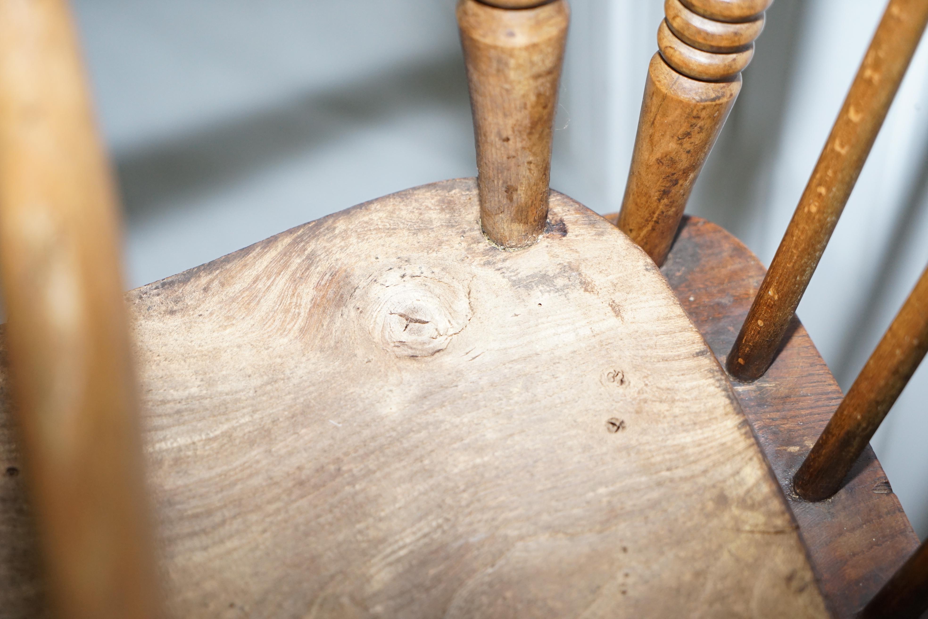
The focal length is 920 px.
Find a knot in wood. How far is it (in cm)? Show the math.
Location: (417, 310)
Opposite edges: (365, 313), (470, 307)
Apparent size = √((470 - 365)² + (313 - 307)²) = 105 px
Actual size ≈ 4.5 cm
Distance from the camera = focal length · actual size / apparent size = 920 · 4.5 / 105 = 39.4 cm
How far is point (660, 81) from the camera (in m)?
0.40
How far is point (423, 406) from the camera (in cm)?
36.7
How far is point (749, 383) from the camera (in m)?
0.47
